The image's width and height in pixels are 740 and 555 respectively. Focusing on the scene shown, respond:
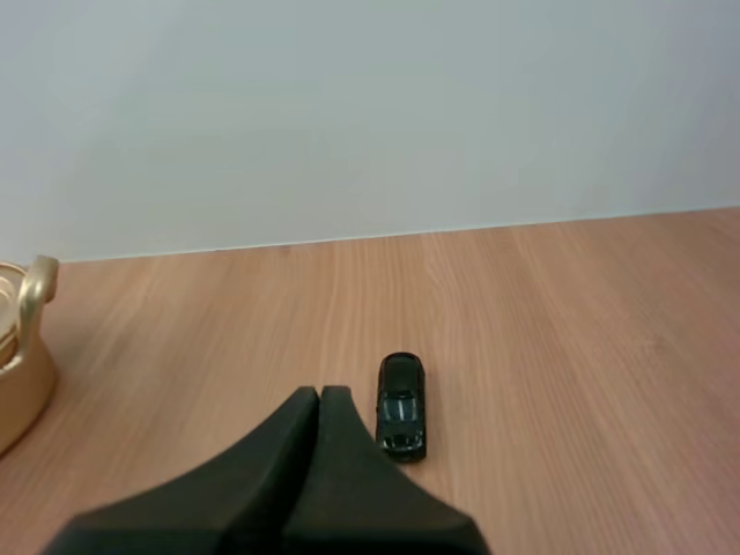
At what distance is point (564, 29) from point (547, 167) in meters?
0.106

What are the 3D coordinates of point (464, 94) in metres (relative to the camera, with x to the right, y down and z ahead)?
(0.072, -0.149, 0.353)

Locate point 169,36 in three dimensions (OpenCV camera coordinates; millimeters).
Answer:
(-152, -184, 331)

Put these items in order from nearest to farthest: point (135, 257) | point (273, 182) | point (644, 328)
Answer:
point (644, 328) < point (273, 182) < point (135, 257)

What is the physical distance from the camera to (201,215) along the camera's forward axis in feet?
1.379

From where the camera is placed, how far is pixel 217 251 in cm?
43.9

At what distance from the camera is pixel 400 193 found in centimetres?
40.5

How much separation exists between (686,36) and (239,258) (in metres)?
0.403

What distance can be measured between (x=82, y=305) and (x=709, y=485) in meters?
0.458

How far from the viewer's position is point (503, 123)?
1.202 feet

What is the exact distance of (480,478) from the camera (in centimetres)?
22.6

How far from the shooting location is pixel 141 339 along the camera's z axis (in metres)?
0.344

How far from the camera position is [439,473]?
23.0 cm

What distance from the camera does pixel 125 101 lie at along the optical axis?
35.9 cm

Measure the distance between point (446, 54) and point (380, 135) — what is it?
0.259 feet

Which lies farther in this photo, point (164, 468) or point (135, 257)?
point (135, 257)

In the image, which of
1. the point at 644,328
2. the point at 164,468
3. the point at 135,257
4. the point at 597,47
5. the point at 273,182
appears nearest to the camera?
the point at 164,468

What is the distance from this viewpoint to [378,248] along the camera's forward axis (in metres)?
0.414

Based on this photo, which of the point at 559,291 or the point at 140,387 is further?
the point at 559,291

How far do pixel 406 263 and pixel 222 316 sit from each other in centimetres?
15.9

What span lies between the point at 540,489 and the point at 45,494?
0.866ft

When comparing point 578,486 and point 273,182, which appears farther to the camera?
point 273,182

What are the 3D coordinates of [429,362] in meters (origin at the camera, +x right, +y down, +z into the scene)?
(0.037, 0.053, 0.294)
